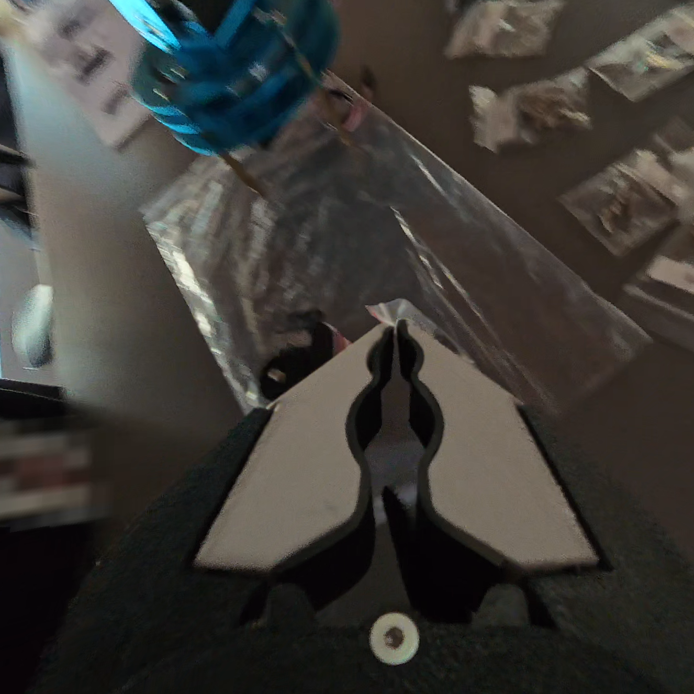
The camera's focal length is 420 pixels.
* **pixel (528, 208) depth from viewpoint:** 206 mm
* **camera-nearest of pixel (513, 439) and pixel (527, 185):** pixel (513, 439)
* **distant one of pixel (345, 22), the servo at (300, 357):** pixel (345, 22)
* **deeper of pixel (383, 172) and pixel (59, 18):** pixel (59, 18)
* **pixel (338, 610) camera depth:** 180 mm
